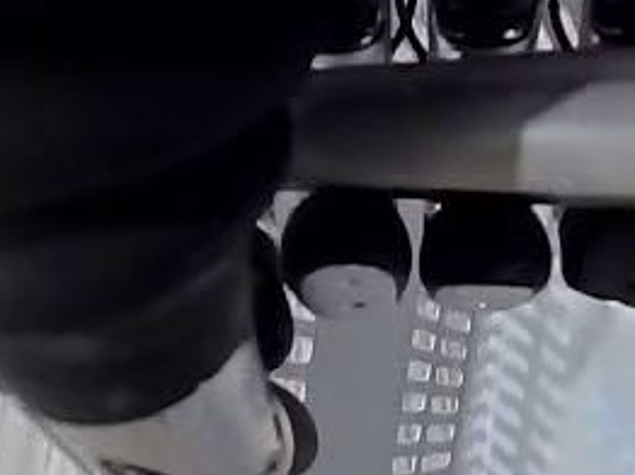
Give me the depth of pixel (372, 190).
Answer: 10.4cm
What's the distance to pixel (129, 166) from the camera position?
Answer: 5.6cm
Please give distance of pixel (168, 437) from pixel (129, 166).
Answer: 3.8cm
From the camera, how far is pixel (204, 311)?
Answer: 7.0cm
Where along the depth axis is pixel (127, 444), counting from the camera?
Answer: 8.1cm
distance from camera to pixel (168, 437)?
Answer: 8.2cm
